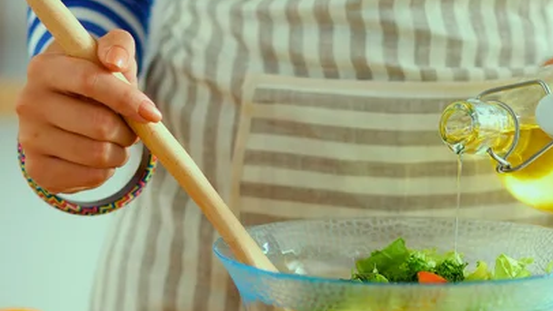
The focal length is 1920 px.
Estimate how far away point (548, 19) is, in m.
1.394
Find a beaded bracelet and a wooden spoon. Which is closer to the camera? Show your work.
Beaded bracelet: pixel (100, 205), depth: about 132.7 cm
Wooden spoon: pixel (146, 130), depth: about 120.6 cm
Depths: 120.6 < 132.7
Closer: wooden spoon
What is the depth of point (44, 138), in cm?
127.8
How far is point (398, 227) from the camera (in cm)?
130.8
